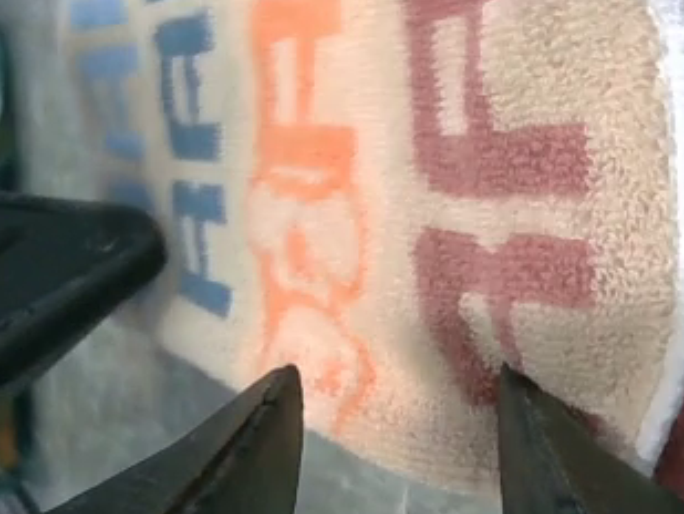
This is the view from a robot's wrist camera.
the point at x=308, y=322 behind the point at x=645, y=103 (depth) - 87 mm.
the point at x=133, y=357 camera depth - 357 mm.
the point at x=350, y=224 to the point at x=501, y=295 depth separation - 37 mm.
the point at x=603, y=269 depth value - 111 mm.
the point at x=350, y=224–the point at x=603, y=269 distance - 66 mm.
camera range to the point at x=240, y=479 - 104 mm.
